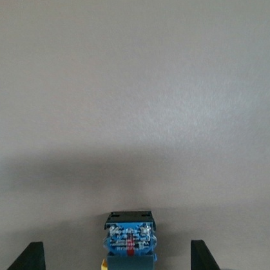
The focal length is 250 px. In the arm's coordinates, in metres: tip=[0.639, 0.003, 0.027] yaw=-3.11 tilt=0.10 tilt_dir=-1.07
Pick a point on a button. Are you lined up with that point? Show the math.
Button: at (130, 249)
Spot straight below the gripper: (118, 241)
Error right in the picture ≈ 0.008 m
Error up in the picture ≈ -0.005 m
Picture right, in the arm's axes = (cos(yaw), sin(yaw)) = (cos(-3.11), sin(-3.11)) = (-1.000, -0.032)
Picture up, in the arm's axes = (-sin(yaw), cos(yaw)) = (0.032, -1.000)
Move = error right · picture right + error up · picture up = 0.008 · (-1.000, -0.032) + (-0.005) · (0.032, -1.000) = (-0.008, 0.005) m
Goal = tip + move = (0.639, 0.003) + (-0.008, 0.005) = (0.631, 0.008) m
Length of the move = √((-0.008)² + 0.005²) = 0.009 m
Lined up (within 0.02 m)? 0.009 < 0.02, so yes
